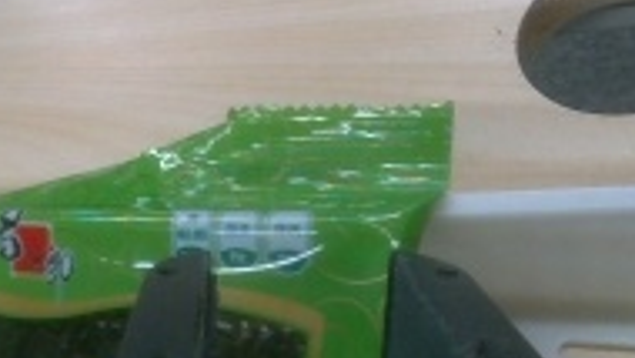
Input: Looking at this photo, what's the depth of the spot at [633, 155]? Answer in a sentence.
Output: The spot at [633, 155] sits 0.169 m from the camera.
Input: What depth would a depth sensor at the camera report for the spot at [489, 222]? Answer in a sentence.
Output: Seen from the camera, the spot at [489, 222] lies at a depth of 0.150 m.
Input: What's the distance from my viewpoint to the spot at [569, 326]? Answer in a sentence.
Output: The spot at [569, 326] is at a depth of 0.157 m.
Input: How do the spot at [479, 21] and the spot at [459, 229] compare, which is closer to the camera? Answer in a sentence.
Output: For the spot at [479, 21] versus the spot at [459, 229], closer to the camera is the spot at [459, 229].
Input: Using depth, how far is the spot at [569, 326] from the spot at [489, 222]? Answer in a sentence.
Output: A straight line from the spot at [569, 326] to the spot at [489, 222] would be 0.030 m long.
Input: Tell me how far into the scene the spot at [439, 88] sits, measured from the camera. Answer in a sentence.
Output: The spot at [439, 88] lies at roughly 0.196 m from the camera.
Input: Estimate how far from the lens the spot at [302, 312] is. Answer in a sentence.
Output: In camera coordinates, the spot at [302, 312] has a depth of 0.124 m.
Input: What is the Euclidean distance between the spot at [479, 21] and the spot at [459, 229]? Answer in a sentence.
Output: The Euclidean distance from the spot at [479, 21] to the spot at [459, 229] measures 0.073 m.
